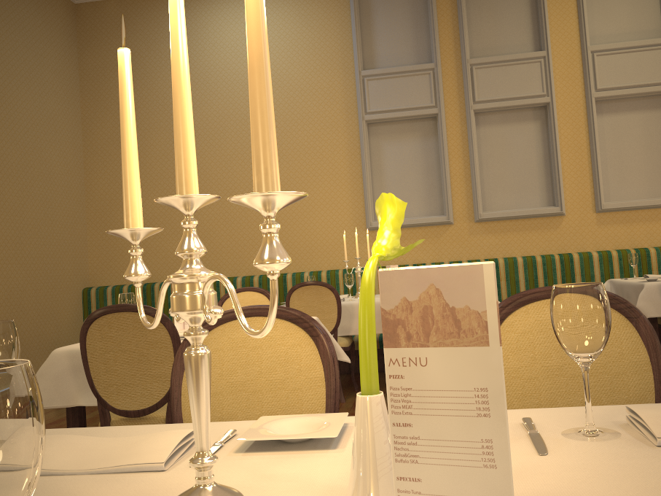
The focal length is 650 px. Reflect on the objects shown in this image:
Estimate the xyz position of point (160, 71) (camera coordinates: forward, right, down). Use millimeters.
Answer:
(7555, -1984, -2058)

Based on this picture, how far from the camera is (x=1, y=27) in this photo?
6299mm

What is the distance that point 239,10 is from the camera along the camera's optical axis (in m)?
7.44

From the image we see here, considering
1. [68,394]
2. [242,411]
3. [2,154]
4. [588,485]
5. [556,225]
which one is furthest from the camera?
[556,225]

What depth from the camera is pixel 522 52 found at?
7035 millimetres

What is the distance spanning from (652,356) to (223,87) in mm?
6610

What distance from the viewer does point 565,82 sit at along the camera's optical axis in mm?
6895

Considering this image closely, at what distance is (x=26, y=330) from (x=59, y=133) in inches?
88.1

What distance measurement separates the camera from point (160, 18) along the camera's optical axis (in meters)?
7.57

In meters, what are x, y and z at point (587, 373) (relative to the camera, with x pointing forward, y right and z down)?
(0.98, 0.39, 0.19)

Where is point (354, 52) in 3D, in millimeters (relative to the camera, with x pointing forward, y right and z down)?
(7194, 269, -2182)

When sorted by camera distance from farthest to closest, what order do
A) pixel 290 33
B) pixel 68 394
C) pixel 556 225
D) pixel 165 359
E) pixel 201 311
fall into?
pixel 290 33 → pixel 556 225 → pixel 68 394 → pixel 165 359 → pixel 201 311

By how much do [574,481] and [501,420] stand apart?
10.7 inches

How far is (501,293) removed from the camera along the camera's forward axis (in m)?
6.77

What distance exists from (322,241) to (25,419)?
6.81 meters

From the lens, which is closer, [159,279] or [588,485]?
[588,485]

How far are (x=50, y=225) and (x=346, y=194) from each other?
3.19 m

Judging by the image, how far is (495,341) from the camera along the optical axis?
0.59 metres

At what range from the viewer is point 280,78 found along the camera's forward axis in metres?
7.35

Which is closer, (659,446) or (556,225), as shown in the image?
(659,446)

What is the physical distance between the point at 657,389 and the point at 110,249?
6.96 m

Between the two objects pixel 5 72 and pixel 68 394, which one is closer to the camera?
pixel 68 394

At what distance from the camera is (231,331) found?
1.69m
